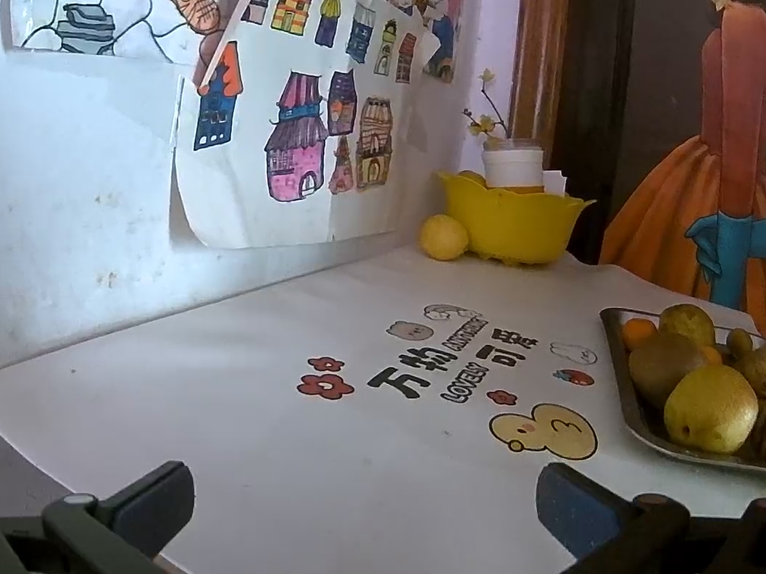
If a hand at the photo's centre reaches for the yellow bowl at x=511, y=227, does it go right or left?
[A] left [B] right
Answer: [B]
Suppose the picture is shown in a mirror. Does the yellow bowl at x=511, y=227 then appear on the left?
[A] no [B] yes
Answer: [B]
